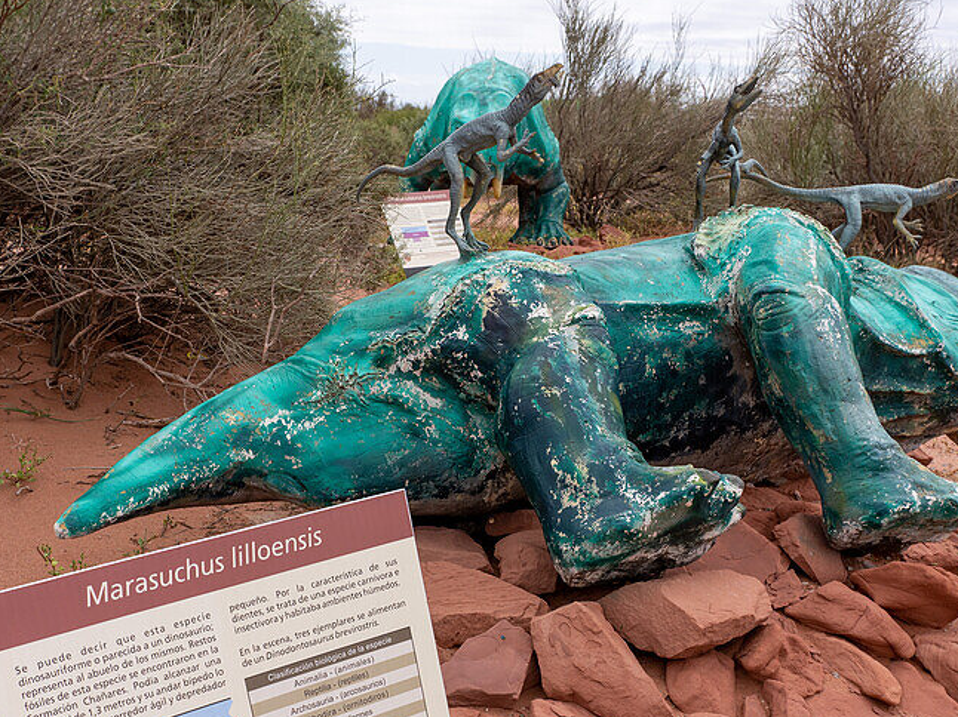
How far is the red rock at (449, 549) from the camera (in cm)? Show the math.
Endpoints: (415, 528), (492, 570)
Physical span ≈ 25.6 cm
Span in pixels = √((492 − 415)² + (570 − 528)²) = 88 px
Focal length ≈ 1020 px
Distance = focal length × physical span / span in pixels = 1020 × 25.6 / 88 = 296.7 cm
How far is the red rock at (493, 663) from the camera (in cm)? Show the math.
Endpoints: (442, 665), (532, 665)
Physical span ≈ 22.3 cm
Span in pixels = 532 − 442 = 90 px
Distance = focal length × physical span / span in pixels = 1020 × 22.3 / 90 = 252.7 cm
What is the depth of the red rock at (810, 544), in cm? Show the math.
Endpoints: (791, 516), (828, 582)
Physical span ≈ 22.6 cm
Span in pixels = √((828 − 791)² + (582 − 516)²) = 76 px
Distance = focal length × physical span / span in pixels = 1020 × 22.6 / 76 = 303.3 cm
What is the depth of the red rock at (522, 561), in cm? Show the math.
Endpoints: (520, 531), (538, 595)
Physical span ≈ 18.5 cm
Span in pixels = √((538 − 520)² + (595 − 531)²) = 66 px
Distance = focal length × physical span / span in pixels = 1020 × 18.5 / 66 = 285.9 cm
